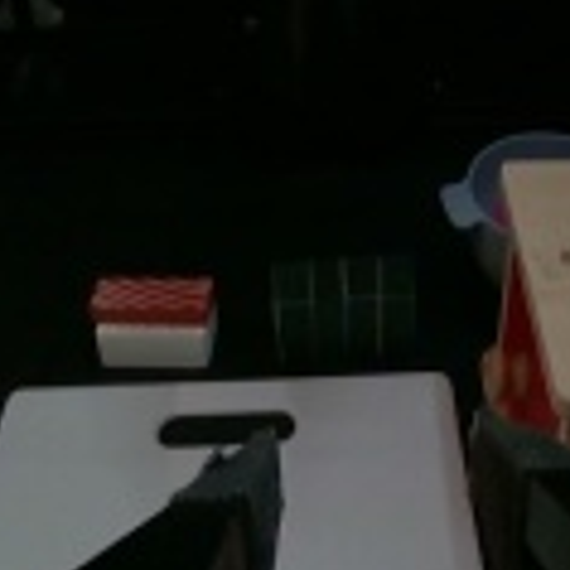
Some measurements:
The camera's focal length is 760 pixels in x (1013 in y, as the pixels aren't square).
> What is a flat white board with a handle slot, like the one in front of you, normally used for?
It is normally used as a surface for cutting food.
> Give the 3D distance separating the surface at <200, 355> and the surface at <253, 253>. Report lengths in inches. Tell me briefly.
Roughly 4.1 in.
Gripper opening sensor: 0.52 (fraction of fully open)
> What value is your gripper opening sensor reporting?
It is reporting 0.52 of fully open.
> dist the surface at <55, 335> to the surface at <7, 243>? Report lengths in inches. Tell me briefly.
Roughly 4.5 in in a straight line.
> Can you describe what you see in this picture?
A white board with a slot near its edge lies on a dark surface, with a red-and-white block, a dark green gridded item, a blue-rimmed container and a tan and red object beyond it, and dark gripper fingers in front.
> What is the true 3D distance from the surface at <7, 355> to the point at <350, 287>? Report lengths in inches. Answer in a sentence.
They're about 9.0 in apart.
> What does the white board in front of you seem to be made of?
It seems to be made of plastic.
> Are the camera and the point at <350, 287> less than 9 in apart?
No
